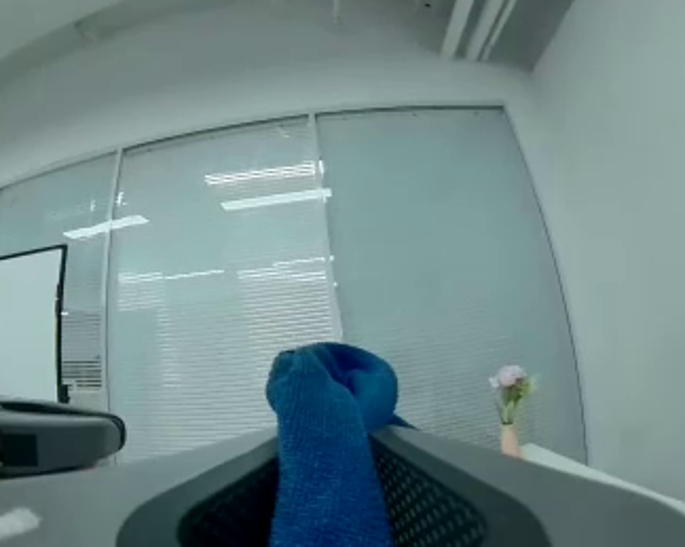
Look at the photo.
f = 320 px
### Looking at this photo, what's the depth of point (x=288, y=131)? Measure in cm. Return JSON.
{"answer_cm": 153.5}

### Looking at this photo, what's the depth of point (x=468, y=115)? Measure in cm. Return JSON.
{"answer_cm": 153.0}

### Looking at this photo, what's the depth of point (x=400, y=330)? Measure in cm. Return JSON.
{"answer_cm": 132.3}

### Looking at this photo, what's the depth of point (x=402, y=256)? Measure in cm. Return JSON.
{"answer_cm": 138.6}

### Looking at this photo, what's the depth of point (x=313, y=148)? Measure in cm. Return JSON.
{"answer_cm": 150.8}

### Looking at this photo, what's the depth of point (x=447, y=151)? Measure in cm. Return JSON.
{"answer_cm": 148.7}

